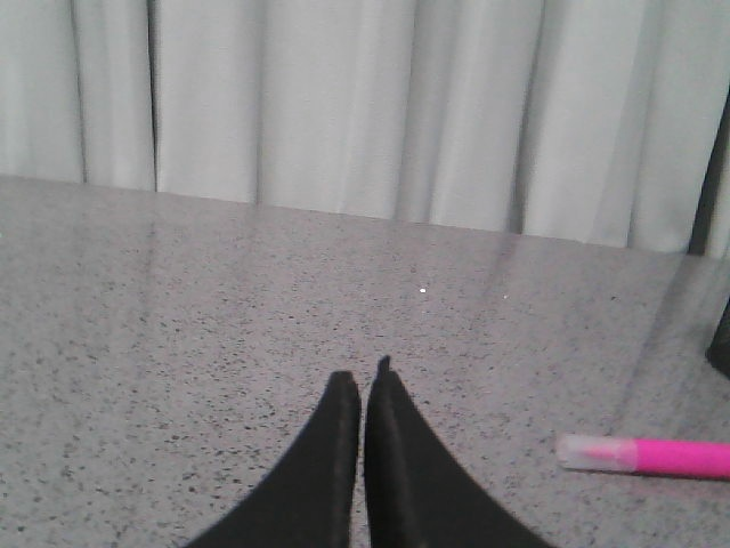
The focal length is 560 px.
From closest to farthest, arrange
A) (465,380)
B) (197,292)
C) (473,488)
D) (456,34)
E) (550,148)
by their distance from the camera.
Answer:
(473,488)
(465,380)
(197,292)
(456,34)
(550,148)

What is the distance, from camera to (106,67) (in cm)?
57.1

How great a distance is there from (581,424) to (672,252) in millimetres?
449

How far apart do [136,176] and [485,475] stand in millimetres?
498

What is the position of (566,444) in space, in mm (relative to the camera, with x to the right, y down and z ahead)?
(97, 93, 274)

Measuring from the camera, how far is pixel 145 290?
0.39 m

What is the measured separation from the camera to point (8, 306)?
34.4 cm

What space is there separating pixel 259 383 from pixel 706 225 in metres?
0.65

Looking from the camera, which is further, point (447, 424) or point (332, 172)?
point (332, 172)

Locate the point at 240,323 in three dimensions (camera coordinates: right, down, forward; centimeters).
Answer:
(-8.0, 4.6, 36.1)

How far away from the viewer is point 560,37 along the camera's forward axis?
2.004 ft

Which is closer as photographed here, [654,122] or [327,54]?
[327,54]

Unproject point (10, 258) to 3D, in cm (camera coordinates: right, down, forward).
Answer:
(-25.7, 0.5, 41.2)

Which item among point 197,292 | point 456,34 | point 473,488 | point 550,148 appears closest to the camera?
point 473,488

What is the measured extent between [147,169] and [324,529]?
602 millimetres

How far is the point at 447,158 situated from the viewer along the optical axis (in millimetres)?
631

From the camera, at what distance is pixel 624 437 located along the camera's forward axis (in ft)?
1.00

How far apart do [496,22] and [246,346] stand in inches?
16.88

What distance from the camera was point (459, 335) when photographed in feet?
1.28

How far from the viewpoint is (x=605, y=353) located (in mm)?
395

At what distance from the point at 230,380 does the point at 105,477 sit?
0.273 ft

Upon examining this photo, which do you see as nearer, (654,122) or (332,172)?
(332,172)

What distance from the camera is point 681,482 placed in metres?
0.28
